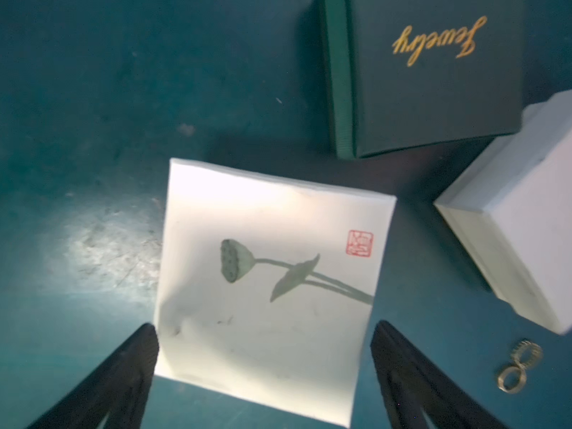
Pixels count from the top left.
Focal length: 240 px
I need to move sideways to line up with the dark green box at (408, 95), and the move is 6.5 cm right.
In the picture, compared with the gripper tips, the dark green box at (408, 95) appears higher.
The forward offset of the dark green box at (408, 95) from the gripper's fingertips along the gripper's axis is 5.4 cm.
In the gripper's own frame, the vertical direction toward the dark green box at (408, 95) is up.
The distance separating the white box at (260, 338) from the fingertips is 0.2 cm.
